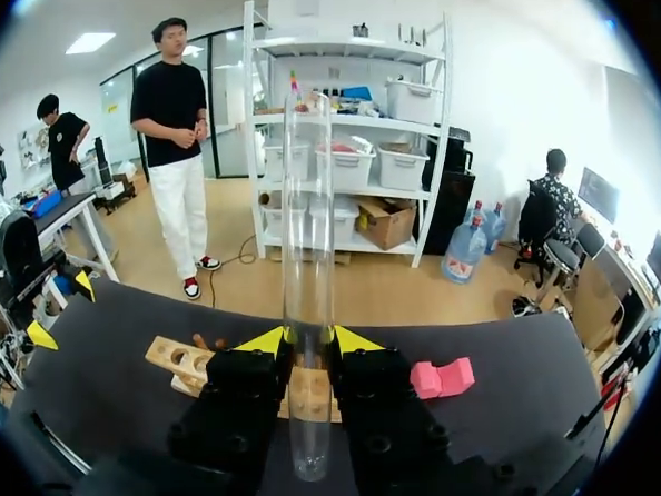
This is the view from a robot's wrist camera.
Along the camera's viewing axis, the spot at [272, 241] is 162.1 centimetres out.
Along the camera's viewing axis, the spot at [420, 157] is 119.3 centimetres out.
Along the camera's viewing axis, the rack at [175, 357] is 19.4 centimetres out.
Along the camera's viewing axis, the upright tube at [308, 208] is 9.6 centimetres out.
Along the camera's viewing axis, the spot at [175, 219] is 113.6 centimetres out.
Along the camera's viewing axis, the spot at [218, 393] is 6.1 centimetres out.
